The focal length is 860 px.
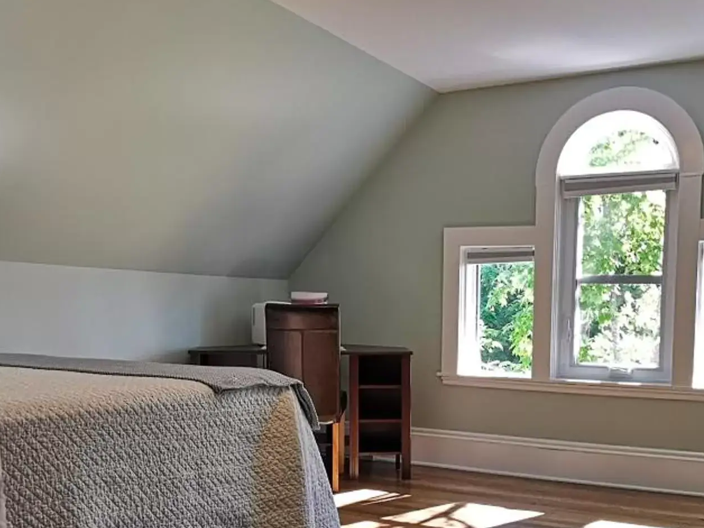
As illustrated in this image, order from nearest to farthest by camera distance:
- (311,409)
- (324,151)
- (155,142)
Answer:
1. (311,409)
2. (155,142)
3. (324,151)

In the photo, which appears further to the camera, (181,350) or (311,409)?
(181,350)

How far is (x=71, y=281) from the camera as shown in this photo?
15.5 ft

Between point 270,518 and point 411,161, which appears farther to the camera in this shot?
point 411,161

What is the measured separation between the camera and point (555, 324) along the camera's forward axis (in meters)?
5.08

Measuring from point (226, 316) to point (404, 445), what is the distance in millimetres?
1495

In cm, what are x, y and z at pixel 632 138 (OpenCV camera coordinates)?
(164, -73, 497)

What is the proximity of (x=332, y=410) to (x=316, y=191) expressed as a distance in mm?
1512

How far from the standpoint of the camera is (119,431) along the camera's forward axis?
2.53 m

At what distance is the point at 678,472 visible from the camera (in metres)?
4.61

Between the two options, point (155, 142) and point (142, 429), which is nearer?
point (142, 429)

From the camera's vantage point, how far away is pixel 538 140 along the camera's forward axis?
204 inches

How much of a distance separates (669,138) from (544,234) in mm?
887

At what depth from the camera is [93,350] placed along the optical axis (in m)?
4.83

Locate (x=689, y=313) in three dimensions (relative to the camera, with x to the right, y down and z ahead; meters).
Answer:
(1.88, 0.28, 4.62)

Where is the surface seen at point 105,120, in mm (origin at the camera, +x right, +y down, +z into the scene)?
(-1090, -625, 4066)

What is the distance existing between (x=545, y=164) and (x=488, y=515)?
2138 millimetres

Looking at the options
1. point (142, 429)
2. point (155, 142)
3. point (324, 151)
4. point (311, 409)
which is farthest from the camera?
point (324, 151)

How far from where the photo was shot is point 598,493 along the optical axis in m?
4.64

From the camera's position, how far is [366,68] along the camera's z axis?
4.92 meters

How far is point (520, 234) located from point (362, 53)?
1.42 meters

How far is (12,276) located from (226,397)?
2046 mm

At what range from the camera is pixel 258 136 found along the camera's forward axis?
4796 mm
